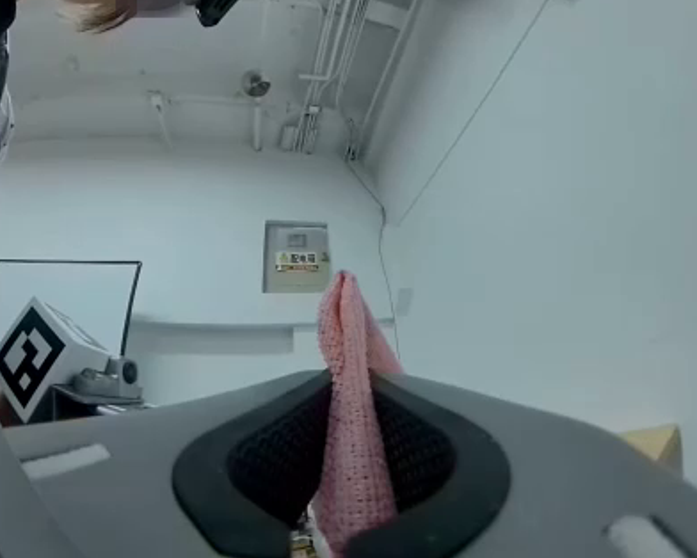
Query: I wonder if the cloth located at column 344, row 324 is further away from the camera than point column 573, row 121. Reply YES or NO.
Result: NO
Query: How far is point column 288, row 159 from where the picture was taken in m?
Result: 2.16 m
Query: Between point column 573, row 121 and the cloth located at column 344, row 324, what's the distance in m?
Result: 1.07 m
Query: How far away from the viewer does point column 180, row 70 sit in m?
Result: 1.39 m
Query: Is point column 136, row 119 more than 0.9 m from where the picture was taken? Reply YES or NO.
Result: YES
